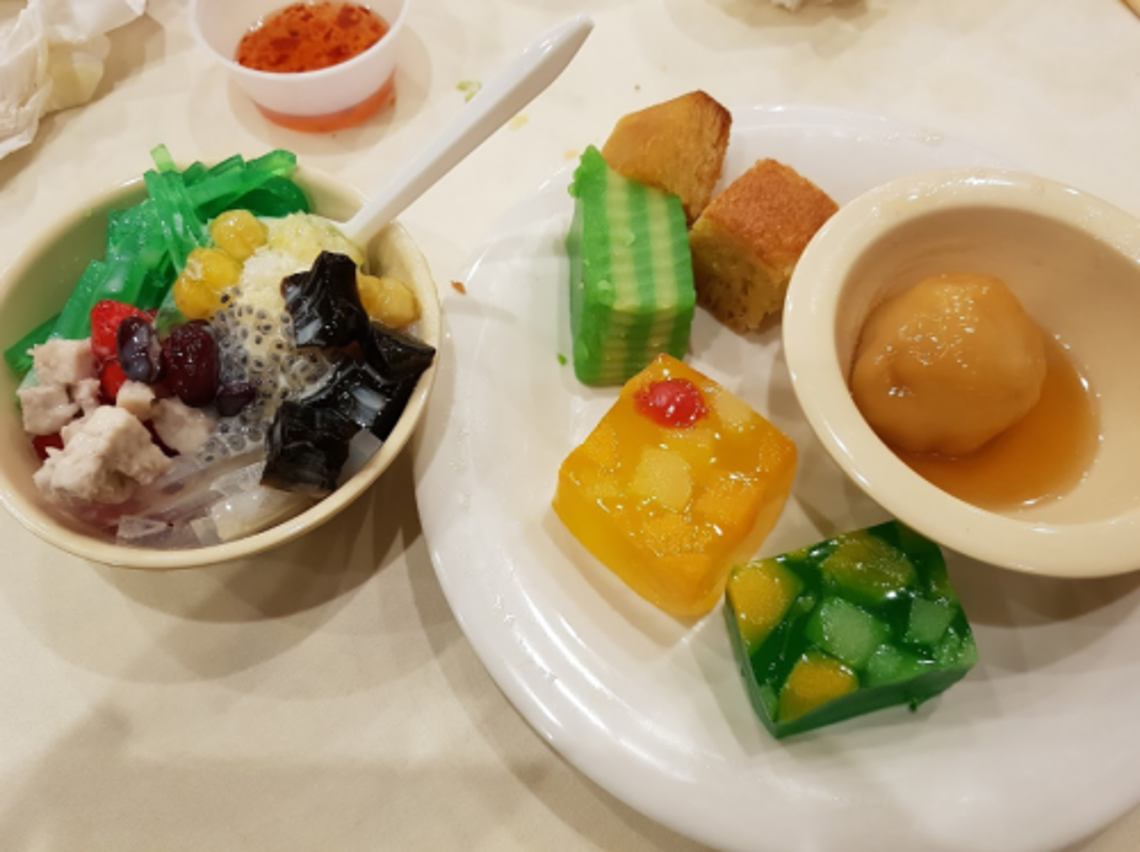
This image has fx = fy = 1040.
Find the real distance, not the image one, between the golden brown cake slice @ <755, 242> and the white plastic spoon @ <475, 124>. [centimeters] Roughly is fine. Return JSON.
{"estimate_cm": 7}
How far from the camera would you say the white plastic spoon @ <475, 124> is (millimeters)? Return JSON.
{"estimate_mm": 217}
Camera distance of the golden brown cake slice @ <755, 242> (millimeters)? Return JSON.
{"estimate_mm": 235}
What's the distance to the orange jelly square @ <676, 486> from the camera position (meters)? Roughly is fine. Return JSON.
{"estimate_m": 0.21}
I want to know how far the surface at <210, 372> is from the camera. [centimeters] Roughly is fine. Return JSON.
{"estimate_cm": 21}
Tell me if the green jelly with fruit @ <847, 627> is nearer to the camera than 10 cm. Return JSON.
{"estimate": false}
